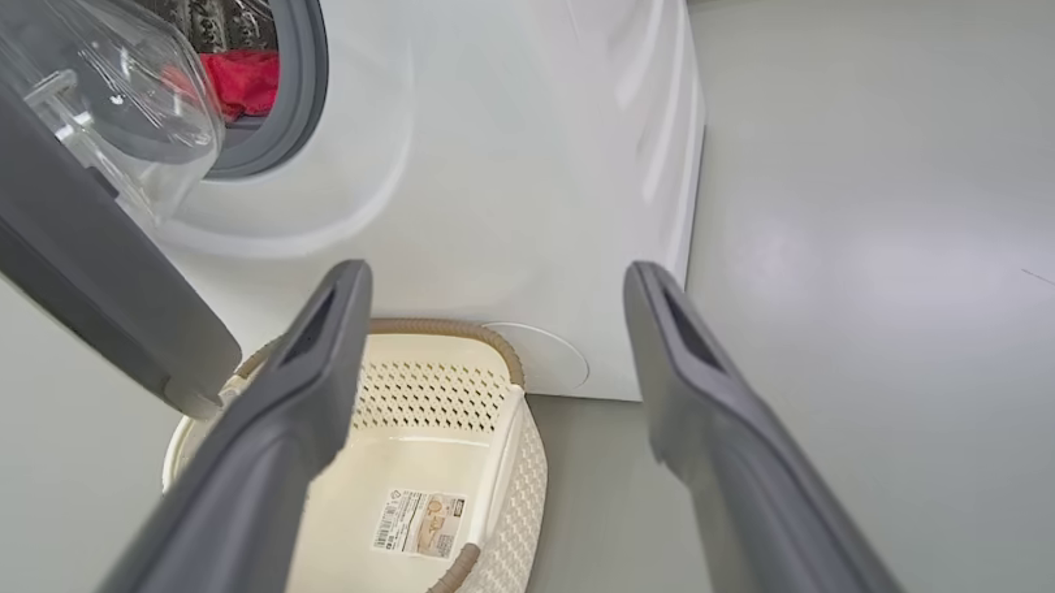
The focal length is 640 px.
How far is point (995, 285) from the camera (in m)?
0.53
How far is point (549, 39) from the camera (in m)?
0.34
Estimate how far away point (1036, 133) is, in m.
0.62
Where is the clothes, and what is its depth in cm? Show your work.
Position in the image: (241, 81)
Edges: (239, 49), (246, 116)
Apparent span = sqrt((246 - 239)^2 + (116 - 49)^2) = 67 px
Real span: about 5.8 cm
Depth = focal length * real span / apparent span = 640 * 5.8 / 67 = 55.4 cm
